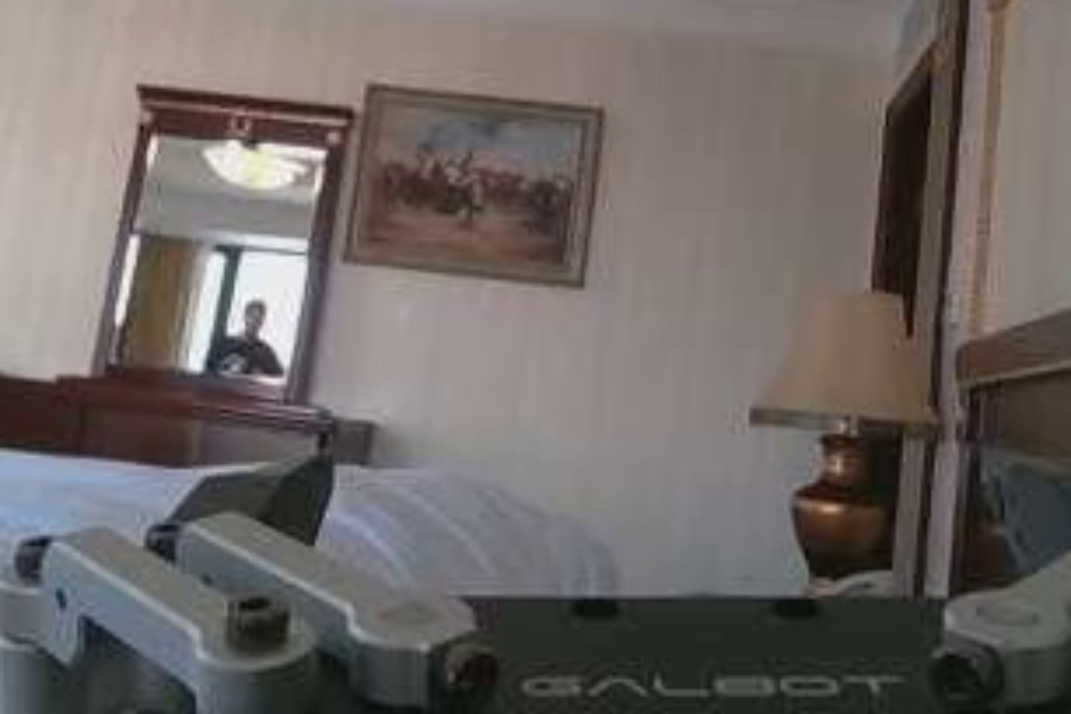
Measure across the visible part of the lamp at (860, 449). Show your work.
True size ≈ 52.4 cm
Edges: (809, 311), (891, 534)
Apparent size = sqrt((891 - 809)^2 + (534 - 311)^2) = 238 px
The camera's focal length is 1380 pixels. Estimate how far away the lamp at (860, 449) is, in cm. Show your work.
Depth = focal length * true size / apparent size = 1380 * 52.4 / 238 = 303.8 cm
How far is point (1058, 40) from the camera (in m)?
2.475
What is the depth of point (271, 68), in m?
4.643
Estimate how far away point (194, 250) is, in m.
4.490
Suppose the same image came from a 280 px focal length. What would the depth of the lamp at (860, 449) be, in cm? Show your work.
Depth = focal length * true size / apparent size = 280 * 52.4 / 238 = 61.6 cm
